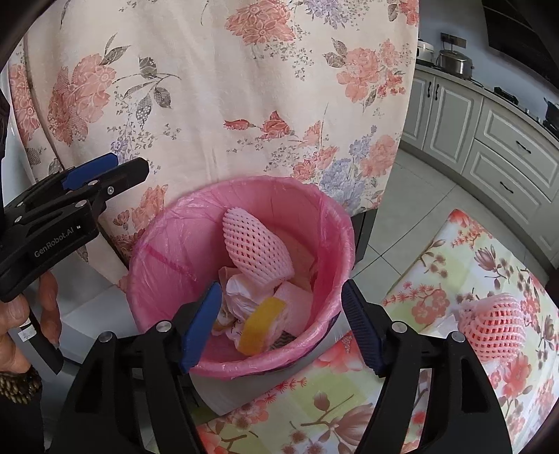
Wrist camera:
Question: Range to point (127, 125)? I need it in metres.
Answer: ~0.174 m

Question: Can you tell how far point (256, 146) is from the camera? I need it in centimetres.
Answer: ~29.6 cm

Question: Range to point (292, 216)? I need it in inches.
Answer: ~11.6 in

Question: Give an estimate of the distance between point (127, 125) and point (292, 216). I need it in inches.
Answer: ~9.6 in

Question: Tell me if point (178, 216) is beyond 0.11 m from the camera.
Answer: yes

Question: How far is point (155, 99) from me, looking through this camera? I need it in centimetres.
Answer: ~18.7 cm

